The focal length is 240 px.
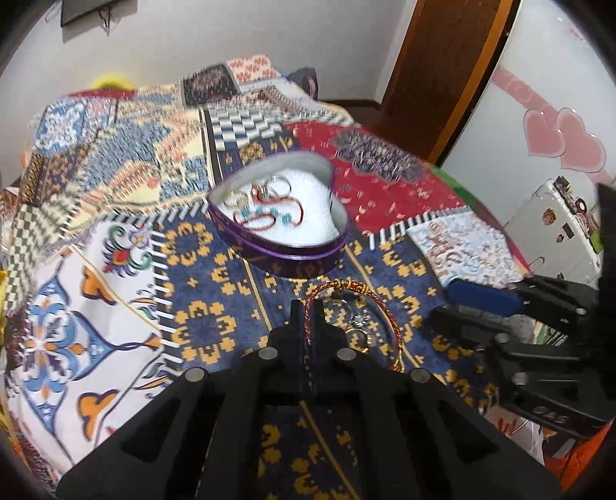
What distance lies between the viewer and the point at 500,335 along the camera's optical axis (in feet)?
0.273

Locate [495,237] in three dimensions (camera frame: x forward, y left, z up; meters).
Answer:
(0.187, -0.192, 0.011)

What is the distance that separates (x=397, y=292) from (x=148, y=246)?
18.8cm

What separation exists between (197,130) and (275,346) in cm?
25.5

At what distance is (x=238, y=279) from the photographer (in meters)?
0.152

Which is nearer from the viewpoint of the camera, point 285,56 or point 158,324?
point 158,324

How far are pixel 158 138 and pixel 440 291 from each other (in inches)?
12.56

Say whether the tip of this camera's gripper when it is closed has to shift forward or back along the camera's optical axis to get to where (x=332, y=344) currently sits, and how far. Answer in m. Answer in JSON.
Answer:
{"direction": "back", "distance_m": 0.043}

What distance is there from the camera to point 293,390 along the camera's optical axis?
0.214ft

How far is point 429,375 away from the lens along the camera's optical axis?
6.3 cm

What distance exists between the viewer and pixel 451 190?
0.790ft

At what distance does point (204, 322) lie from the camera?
0.131m

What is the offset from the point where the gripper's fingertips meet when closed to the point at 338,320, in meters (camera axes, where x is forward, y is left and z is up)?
(0.012, -0.019, -0.011)

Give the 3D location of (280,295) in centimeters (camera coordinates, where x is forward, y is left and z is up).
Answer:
(14.8, 1.8, -3.0)

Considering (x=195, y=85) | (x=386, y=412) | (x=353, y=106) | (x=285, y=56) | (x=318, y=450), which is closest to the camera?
(x=386, y=412)

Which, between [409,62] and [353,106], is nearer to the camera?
[409,62]

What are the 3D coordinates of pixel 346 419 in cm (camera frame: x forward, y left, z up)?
(10.3, -2.0, -9.4)

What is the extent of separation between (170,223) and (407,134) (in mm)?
1978

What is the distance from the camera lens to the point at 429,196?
0.214m

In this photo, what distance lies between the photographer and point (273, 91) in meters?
0.481

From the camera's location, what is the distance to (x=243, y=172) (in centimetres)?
17.0

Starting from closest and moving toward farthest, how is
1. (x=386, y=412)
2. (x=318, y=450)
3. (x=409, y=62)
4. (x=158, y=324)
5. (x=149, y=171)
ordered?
(x=386, y=412) → (x=318, y=450) → (x=158, y=324) → (x=149, y=171) → (x=409, y=62)

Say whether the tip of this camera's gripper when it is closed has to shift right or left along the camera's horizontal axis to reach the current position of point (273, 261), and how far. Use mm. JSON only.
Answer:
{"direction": "left", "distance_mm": 21}

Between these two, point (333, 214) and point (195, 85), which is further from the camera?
point (195, 85)

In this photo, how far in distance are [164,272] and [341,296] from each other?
0.409ft

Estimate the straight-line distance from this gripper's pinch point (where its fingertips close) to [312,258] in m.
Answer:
0.030

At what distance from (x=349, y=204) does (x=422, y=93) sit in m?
1.834
